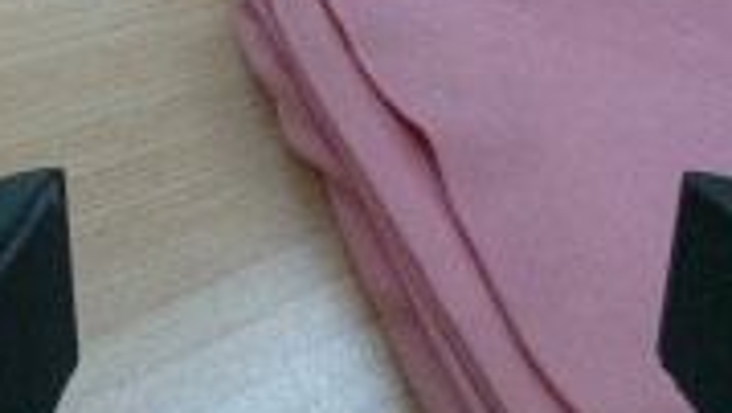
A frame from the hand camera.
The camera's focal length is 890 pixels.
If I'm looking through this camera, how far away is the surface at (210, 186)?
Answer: 18.6 cm
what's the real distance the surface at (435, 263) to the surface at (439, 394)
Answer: 2.3 cm
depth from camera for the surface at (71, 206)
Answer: 17.9 cm
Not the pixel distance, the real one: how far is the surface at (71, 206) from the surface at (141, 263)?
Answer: 2.0 cm
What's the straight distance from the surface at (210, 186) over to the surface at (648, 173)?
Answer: 8.7 cm
